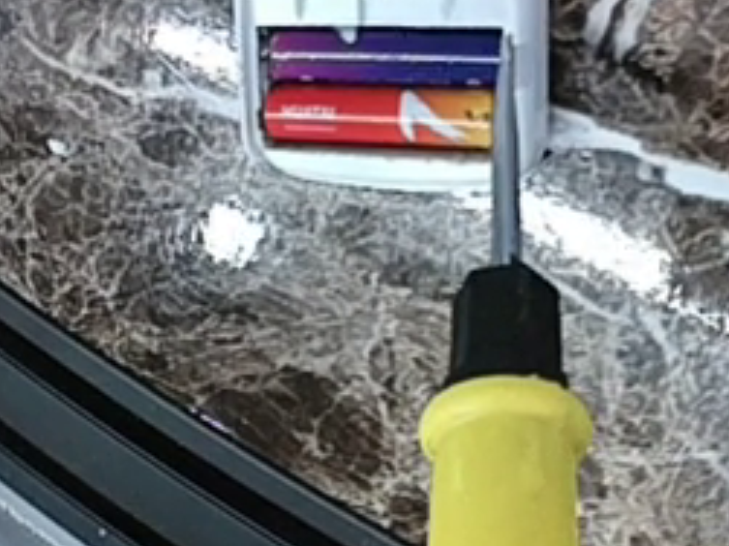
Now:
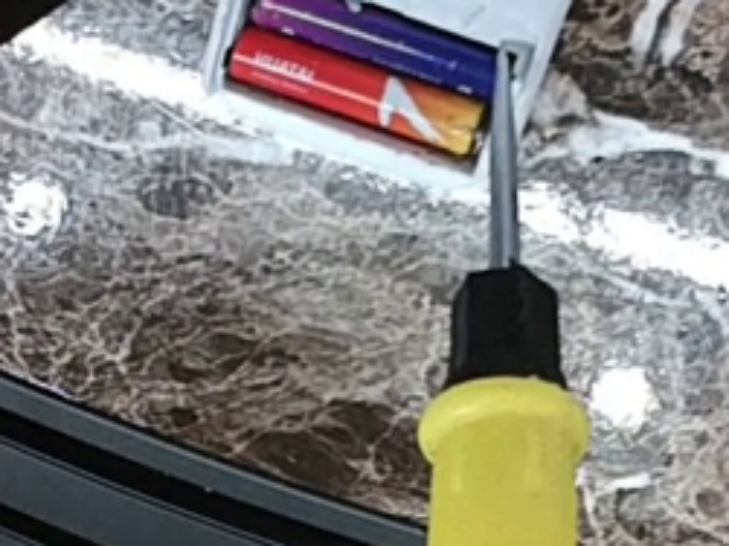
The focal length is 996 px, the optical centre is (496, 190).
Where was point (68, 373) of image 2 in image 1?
[66, 302]
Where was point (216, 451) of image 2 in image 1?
[181, 401]
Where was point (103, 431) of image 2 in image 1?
[89, 364]
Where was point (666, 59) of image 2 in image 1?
[618, 54]
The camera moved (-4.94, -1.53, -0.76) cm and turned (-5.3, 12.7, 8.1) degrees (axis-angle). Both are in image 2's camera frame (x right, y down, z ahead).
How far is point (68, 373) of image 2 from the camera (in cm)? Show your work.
Match in image 1: (66, 302)
Lens distortion: too large to triangulate
Depth by eye ~ 19.9 cm
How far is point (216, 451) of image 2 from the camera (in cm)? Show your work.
Match in image 1: (181, 401)
Lens distortion: too large to triangulate
Depth by eye ~ 20.3 cm
